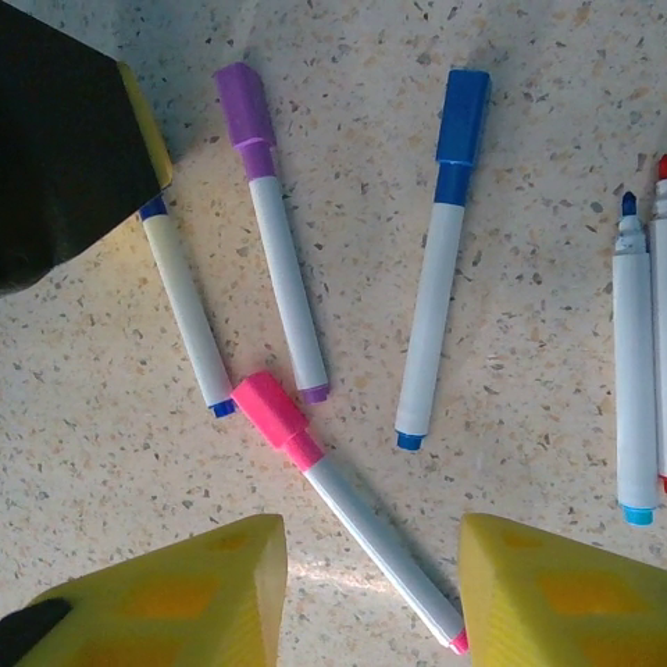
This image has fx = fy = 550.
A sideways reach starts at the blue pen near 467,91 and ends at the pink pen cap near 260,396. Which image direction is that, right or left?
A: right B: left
B
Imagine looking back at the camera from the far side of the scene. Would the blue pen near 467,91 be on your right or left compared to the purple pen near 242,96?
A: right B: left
B
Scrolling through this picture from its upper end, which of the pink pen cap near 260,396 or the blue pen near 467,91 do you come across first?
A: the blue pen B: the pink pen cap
A
